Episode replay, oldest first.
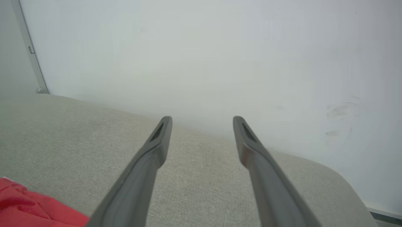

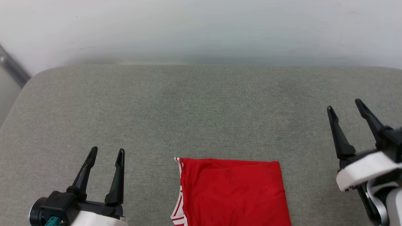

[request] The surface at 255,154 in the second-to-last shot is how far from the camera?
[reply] 0.078 m.
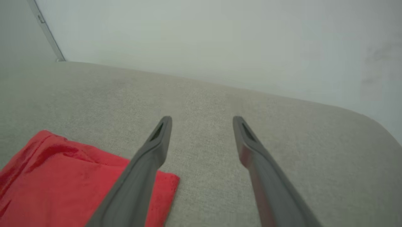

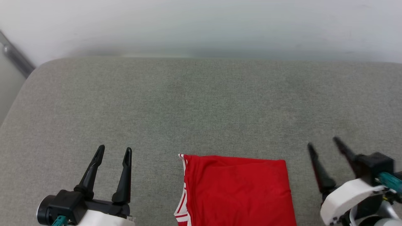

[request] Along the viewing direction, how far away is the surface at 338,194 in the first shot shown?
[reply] 0.337 m.
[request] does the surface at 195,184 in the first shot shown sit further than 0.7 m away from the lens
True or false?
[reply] False.
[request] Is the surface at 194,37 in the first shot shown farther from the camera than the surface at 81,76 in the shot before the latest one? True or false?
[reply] True.
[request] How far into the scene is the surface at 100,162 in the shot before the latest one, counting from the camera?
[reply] 0.229 m.
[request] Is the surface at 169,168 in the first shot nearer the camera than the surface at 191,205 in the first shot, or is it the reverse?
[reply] The surface at 191,205 in the first shot.
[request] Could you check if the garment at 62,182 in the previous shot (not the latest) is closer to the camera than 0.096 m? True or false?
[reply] False.
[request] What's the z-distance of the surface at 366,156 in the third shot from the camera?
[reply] 0.269 m.
